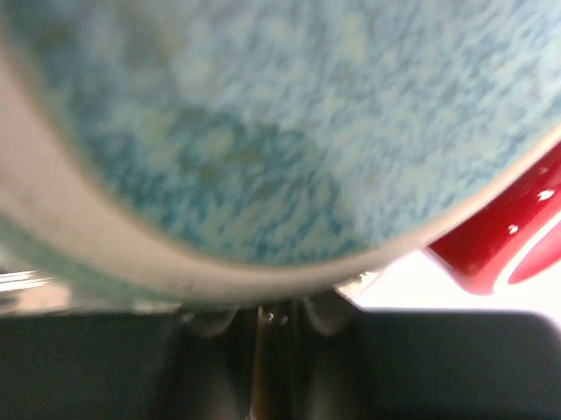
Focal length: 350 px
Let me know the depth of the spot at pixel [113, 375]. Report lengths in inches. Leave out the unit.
1.2

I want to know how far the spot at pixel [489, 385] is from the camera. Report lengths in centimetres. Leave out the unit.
3.0

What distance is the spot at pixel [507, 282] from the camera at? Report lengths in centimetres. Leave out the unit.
9.5

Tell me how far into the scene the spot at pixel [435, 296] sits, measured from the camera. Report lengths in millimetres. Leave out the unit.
269

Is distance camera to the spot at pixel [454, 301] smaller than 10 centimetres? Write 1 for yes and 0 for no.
0

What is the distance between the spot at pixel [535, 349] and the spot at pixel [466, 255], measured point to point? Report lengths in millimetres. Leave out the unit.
64

